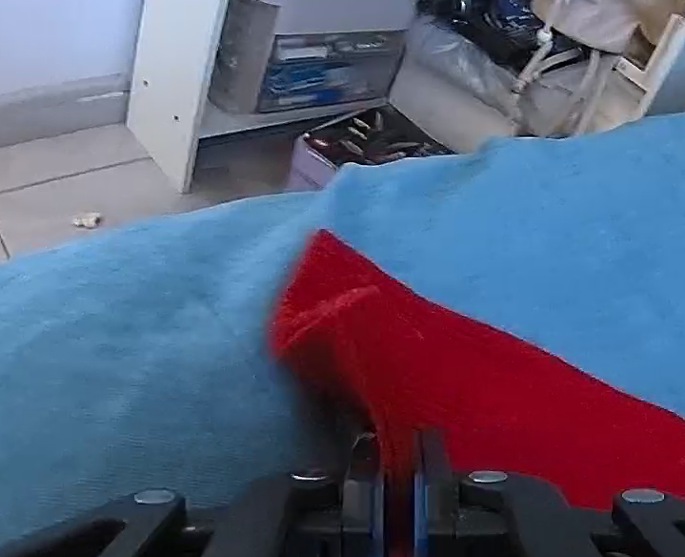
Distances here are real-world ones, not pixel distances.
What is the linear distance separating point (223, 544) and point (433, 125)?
0.912 m

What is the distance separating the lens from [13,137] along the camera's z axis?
2.851 ft

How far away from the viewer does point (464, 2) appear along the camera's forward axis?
87.4 centimetres

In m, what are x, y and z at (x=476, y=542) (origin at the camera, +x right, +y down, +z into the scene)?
(0.019, 0.038, 0.095)

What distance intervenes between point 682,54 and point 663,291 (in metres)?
0.614

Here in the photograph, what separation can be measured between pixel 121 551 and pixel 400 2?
2.909ft

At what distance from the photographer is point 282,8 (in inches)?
30.20

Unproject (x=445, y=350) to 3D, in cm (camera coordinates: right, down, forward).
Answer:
(2.5, 1.7, 16.9)

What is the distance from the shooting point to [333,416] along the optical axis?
6.21 inches

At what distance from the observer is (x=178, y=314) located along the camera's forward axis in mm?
179

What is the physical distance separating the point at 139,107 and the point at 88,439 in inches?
32.73

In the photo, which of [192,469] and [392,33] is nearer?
[192,469]

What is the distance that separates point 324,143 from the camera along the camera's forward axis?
88.1cm

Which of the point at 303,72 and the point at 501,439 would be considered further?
the point at 303,72

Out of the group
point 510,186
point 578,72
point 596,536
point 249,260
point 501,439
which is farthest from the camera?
point 578,72

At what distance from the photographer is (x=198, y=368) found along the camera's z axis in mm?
163

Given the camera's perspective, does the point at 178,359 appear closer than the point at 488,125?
Yes

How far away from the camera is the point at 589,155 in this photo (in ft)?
0.995

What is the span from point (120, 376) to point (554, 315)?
0.433ft

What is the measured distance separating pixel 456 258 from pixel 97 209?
70.3 cm

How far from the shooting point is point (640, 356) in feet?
0.705

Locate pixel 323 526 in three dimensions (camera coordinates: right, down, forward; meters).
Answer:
(-0.003, 0.036, 0.099)

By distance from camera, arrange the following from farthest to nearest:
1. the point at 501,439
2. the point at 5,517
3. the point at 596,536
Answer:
the point at 501,439 > the point at 5,517 > the point at 596,536
